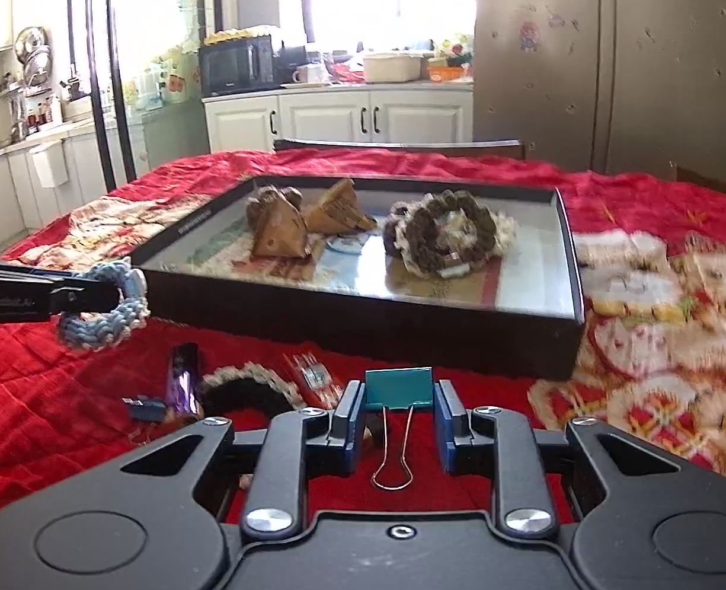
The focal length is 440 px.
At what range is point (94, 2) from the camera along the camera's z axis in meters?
1.31

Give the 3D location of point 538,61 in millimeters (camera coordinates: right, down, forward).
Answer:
(521, -710, 1132)

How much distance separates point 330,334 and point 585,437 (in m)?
0.19

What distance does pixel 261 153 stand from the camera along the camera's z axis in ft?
2.25

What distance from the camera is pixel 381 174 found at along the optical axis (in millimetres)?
559

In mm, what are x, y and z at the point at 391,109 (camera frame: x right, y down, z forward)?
(109, -772, 1728)

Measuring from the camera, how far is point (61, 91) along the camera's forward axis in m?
2.81

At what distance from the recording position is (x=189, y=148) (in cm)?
217.6

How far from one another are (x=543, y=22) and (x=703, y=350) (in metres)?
1.24

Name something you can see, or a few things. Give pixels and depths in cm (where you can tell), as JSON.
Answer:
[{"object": "small blue binder clip", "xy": [143, 407], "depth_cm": 21.3}, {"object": "black lace-trimmed hair tie", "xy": [253, 392]}, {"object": "teal binder clip", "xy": [398, 386], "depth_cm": 14.1}, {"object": "purple lighter", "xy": [185, 380], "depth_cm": 22.1}, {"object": "red lighter", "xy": [315, 377], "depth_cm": 22.7}]

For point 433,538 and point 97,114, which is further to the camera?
point 97,114

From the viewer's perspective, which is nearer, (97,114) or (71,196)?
(97,114)

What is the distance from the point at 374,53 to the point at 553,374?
1.83m

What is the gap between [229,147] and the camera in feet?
6.87

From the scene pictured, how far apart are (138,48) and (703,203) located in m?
2.29

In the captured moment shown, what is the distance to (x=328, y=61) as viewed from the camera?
6.306 feet

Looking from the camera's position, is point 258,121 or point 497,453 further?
point 258,121

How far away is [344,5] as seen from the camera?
1965 millimetres
